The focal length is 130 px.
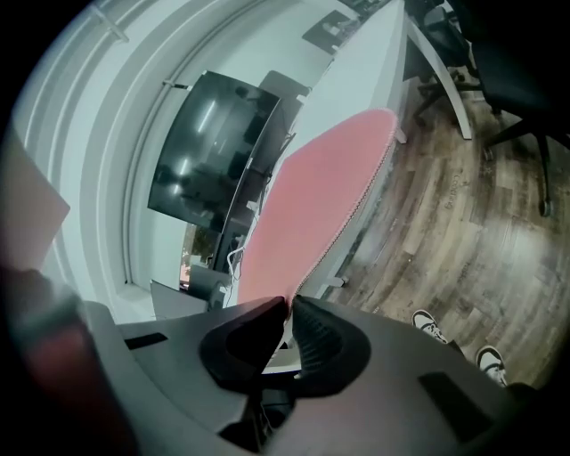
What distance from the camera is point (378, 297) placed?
0.67m

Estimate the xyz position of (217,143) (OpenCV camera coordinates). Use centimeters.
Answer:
(-26.8, -32.9, 42.9)

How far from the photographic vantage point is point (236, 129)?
431 mm

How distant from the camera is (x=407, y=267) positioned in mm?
582

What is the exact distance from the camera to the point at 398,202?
72.5 cm

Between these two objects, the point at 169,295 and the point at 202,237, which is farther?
the point at 202,237

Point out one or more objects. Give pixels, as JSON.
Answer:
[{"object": "mat", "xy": [312, 205]}]

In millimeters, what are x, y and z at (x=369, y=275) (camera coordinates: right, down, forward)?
(525, 295, 781)

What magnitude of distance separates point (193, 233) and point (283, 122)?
45.91 inches

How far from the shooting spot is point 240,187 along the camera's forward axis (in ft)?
1.66

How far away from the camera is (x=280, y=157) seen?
512 mm

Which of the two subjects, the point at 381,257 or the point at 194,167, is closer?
the point at 194,167

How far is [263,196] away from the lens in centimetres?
53.9

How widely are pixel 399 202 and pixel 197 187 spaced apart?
1.10 meters

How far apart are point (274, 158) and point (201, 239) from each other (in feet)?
3.34

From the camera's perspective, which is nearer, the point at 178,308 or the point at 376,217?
the point at 178,308

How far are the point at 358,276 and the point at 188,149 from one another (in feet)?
3.79

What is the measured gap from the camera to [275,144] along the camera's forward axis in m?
0.59
